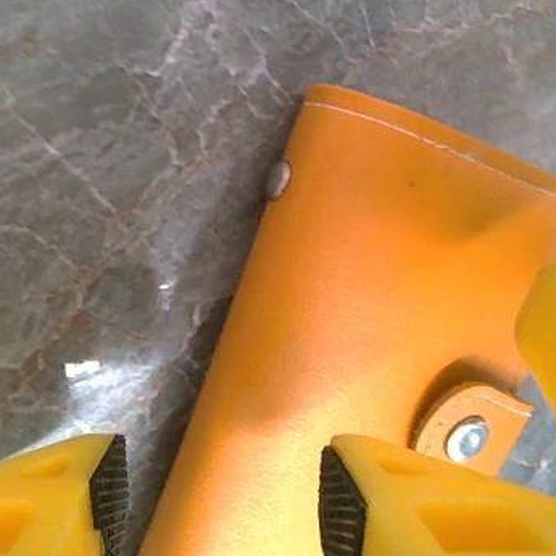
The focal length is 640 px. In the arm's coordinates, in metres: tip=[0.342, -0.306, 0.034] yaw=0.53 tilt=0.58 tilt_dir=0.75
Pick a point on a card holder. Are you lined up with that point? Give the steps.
Card holder: pixel (352, 355)
Spot straight below the gripper: (161, 397)
Offset right in the picture ≈ 0.027 m
Offset up in the picture ≈ 0.009 m
Picture right, in the arm's axes = (cos(yaw), sin(yaw)) = (cos(0.53), sin(0.53)) = (0.863, 0.506)
Picture up, in the arm's axes = (-sin(yaw), cos(yaw)) = (-0.506, 0.863)
Move = offset right × picture right + offset up × picture up = 0.027 × (0.863, 0.506) + 0.009 × (-0.506, 0.863) = (0.019, 0.021) m
New position = tip + move = (0.342, -0.306) + (0.019, 0.021) = (0.361, -0.285) m
Distance to move = √(0.019² + 0.021²) = 0.028 m
Lined up (within 0.02 m)? 0.028 ≥ 0.02, so no
